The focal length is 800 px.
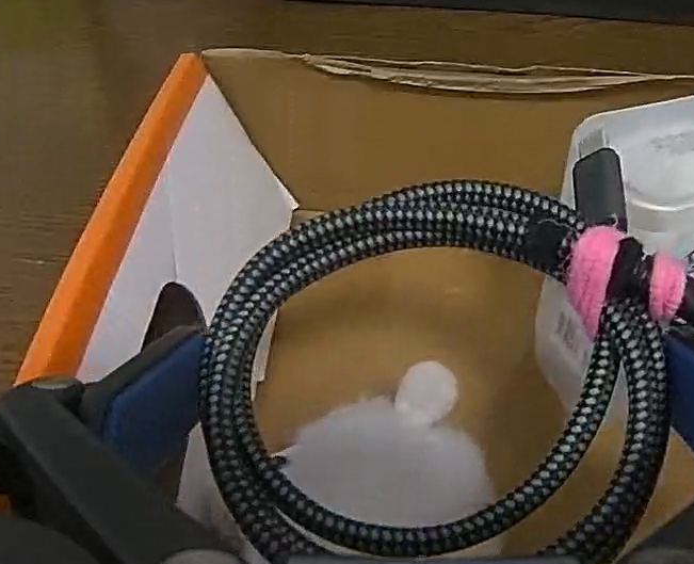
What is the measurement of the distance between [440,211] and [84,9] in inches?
14.96

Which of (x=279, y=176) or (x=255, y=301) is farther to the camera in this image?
(x=279, y=176)

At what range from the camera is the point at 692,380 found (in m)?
0.128

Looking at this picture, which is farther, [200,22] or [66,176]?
[200,22]

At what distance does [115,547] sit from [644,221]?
14.7 centimetres

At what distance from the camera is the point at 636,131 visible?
19.2cm

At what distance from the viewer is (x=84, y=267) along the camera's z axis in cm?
17.5

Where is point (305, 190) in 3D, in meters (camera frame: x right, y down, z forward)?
(-0.015, -0.033, 0.285)

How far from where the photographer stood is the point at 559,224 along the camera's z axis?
154 mm

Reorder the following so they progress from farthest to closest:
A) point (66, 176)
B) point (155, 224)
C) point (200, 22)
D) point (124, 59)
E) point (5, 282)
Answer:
point (200, 22) > point (124, 59) > point (66, 176) > point (5, 282) > point (155, 224)

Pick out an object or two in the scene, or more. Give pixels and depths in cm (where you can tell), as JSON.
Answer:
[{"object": "coiled black braided cable", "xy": [338, 283]}, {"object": "pink strap", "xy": [592, 278], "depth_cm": 14.7}, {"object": "open cardboard box", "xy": [551, 80], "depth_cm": 24.9}]

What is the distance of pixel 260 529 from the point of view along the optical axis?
0.134m

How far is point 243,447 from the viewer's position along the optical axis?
0.141 metres

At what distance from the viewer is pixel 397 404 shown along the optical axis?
0.775 feet

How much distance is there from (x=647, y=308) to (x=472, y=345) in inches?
4.44

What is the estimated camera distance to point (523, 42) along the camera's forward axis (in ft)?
1.354

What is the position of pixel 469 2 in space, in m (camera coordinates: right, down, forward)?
(0.070, -0.162, 0.439)

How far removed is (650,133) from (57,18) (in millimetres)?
380
